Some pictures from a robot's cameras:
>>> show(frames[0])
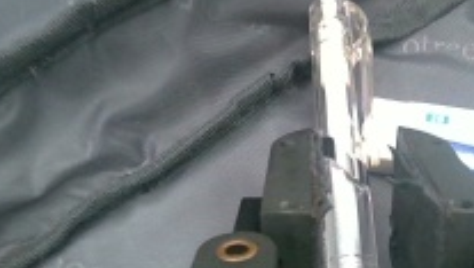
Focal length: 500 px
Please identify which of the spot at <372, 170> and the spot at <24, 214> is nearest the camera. I'd say the spot at <372, 170>.
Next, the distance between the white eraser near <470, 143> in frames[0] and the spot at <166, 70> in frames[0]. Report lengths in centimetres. About 8.3 centimeters apart.
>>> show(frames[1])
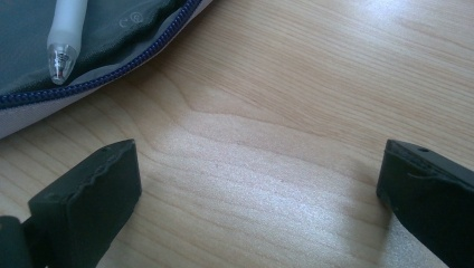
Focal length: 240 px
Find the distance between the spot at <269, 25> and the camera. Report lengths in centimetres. Roughly 13.8 centimeters.
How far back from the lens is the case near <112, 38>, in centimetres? About 10.8 centimeters.
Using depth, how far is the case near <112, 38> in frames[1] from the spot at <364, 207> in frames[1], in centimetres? ~12.7 centimeters
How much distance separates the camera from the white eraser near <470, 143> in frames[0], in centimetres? I'd say 11.2 centimeters.
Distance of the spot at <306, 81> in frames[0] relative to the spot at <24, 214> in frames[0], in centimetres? Looks like 8.3 centimeters.
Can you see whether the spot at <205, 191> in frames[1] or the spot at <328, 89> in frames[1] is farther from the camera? My answer is the spot at <328, 89> in frames[1].
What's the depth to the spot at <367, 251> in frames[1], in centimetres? Looks like 8.5 centimeters.
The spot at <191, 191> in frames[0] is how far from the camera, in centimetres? Its depth is about 13.4 centimeters.
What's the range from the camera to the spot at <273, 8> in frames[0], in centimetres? Roughly 14.5 centimeters.
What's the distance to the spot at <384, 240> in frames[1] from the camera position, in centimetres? 8.7 centimeters.
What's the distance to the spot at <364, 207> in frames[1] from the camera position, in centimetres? I'd estimate 9.2 centimeters.
